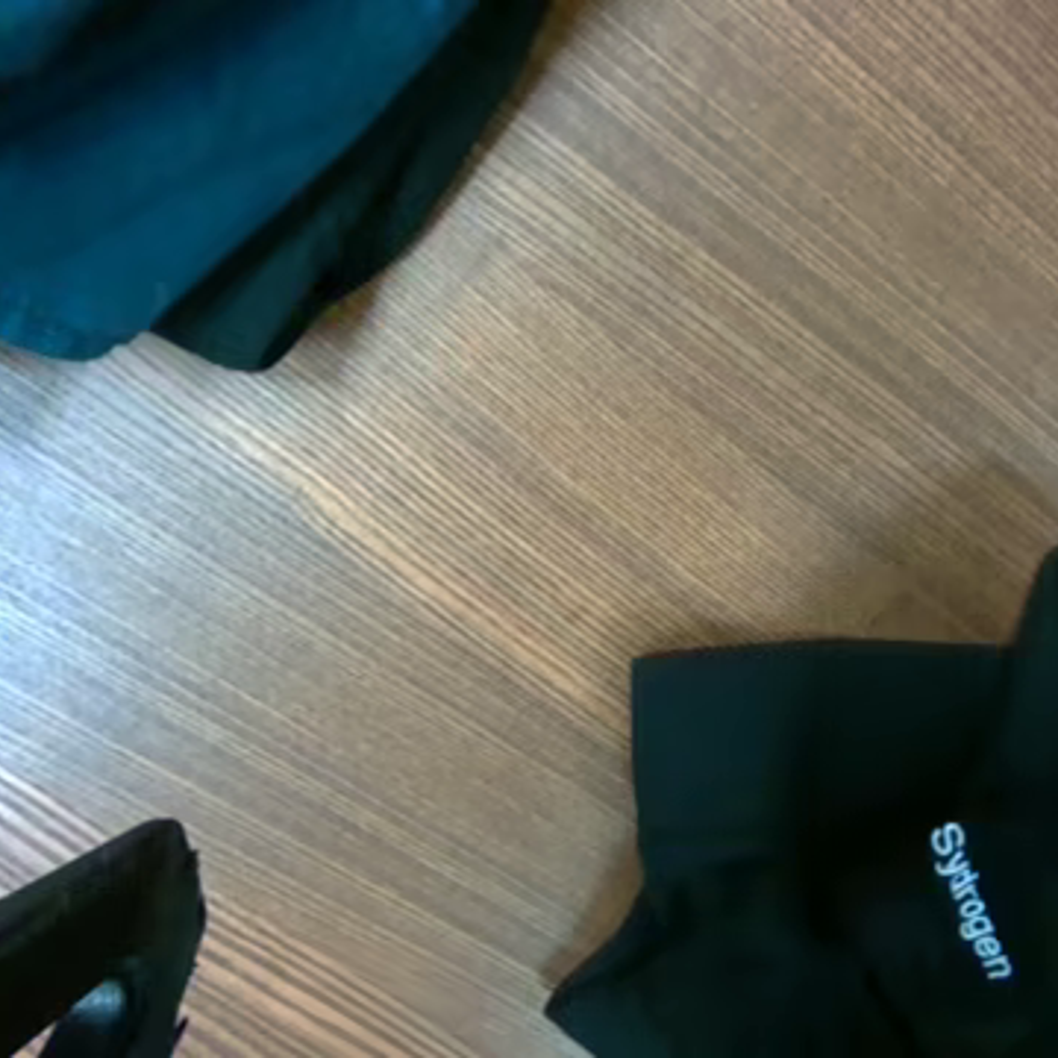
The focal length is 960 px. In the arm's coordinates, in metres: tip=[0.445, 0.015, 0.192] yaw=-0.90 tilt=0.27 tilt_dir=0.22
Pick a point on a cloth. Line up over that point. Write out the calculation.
Cloth: pixel (906, 794)
Spot straight below the gripper: (585, 502)
Gap right in the picture ≈ 0.099 m
Gap up in the picture ≈ -0.089 m
Picture right, in the arm's axes = (cos(yaw), sin(yaw)) = (cos(-0.90), sin(-0.90)) = (0.622, -0.783)
Picture up, in the arm's axes = (-sin(yaw), cos(yaw)) = (0.783, 0.622)
Move = gap right × picture right + gap up × picture up = 0.099 × (0.622, -0.783) + (-0.089) × (0.783, 0.622) = (-0.008, -0.133) m
New position = tip + move = (0.445, 0.015) + (-0.008, -0.133) = (0.437, -0.118) m
Length of the move = √((-0.008)² + (-0.133)²) = 0.133 m
Already lined up (within 0.02 m)? 0.133 ≥ 0.02, so no
